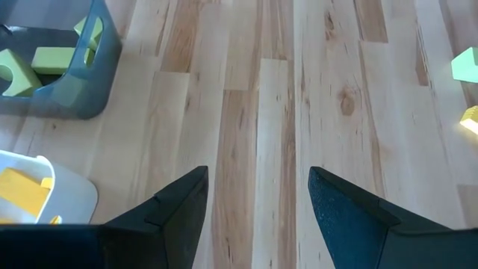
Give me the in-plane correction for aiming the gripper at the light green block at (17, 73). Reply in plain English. 0.249 m left and 0.031 m up should do it.
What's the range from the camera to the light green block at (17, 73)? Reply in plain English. The light green block at (17, 73) sits about 0.256 m away.
